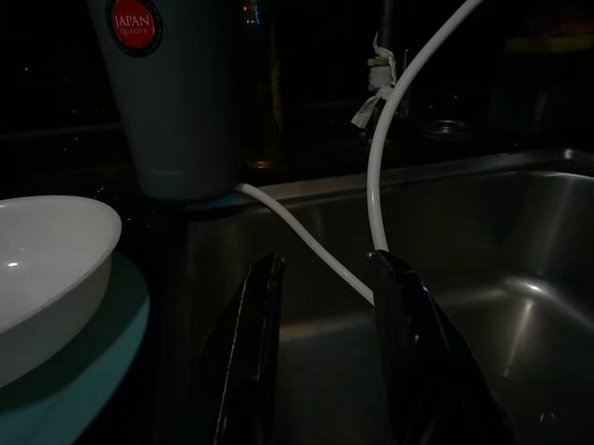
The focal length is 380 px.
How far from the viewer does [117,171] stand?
0.437 metres

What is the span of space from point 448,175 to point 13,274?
422 millimetres

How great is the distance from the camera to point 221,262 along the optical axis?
370mm

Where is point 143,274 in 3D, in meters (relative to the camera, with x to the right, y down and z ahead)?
(-0.111, 0.036, 0.265)

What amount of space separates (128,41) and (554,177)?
48.5 centimetres

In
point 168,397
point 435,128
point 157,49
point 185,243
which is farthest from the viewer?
point 435,128

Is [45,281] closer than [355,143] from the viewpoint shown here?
Yes

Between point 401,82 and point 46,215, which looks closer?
point 46,215

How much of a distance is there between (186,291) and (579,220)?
18.15 inches

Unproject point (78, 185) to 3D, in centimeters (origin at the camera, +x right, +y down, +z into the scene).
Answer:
(-24.0, -4.0, 40.4)

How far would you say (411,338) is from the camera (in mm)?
72

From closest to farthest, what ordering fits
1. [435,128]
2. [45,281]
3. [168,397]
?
[168,397] < [45,281] < [435,128]

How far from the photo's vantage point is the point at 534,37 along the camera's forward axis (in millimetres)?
458

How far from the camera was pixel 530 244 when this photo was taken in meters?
0.490

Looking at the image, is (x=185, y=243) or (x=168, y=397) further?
(x=185, y=243)

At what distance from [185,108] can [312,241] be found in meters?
0.181

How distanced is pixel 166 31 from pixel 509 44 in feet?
1.409

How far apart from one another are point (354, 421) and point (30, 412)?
0.983 ft

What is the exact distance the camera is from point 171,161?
332 millimetres

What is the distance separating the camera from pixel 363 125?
0.446 metres

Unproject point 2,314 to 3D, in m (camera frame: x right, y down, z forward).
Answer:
(-0.172, 0.052, 0.216)

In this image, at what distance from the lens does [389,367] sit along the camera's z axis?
0.258 feet

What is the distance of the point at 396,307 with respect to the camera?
0.082m
